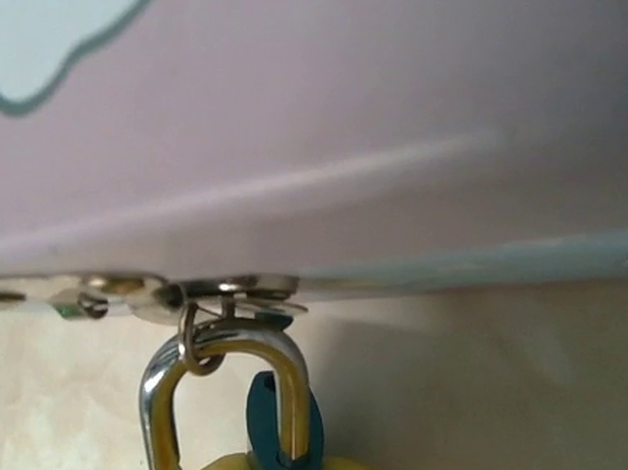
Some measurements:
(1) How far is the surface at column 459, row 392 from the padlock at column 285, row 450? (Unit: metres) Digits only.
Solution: 0.030
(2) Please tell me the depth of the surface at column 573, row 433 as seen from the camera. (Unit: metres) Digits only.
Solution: 0.082
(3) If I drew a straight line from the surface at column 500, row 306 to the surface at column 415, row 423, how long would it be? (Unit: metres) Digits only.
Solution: 0.024
